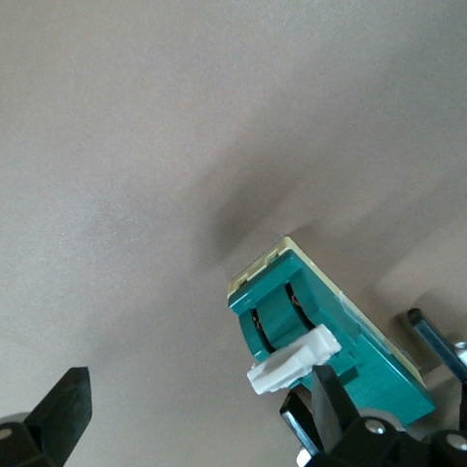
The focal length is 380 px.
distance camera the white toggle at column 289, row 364 approximately 16.1 centimeters
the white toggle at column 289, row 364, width approximately 1.4 centimeters
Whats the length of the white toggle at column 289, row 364 approximately 4.3 centimeters
